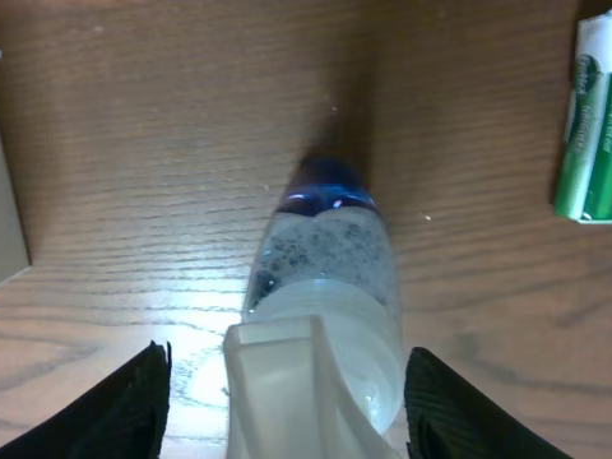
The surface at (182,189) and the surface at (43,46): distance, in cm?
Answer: 9.7 centimeters.
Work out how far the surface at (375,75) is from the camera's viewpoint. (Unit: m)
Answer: 0.197 meters.
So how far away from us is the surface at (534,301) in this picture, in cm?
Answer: 22.4 centimeters.
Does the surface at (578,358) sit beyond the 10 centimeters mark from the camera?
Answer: Yes.
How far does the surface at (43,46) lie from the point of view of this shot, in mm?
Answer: 197 millimeters.
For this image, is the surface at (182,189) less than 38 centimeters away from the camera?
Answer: Yes.
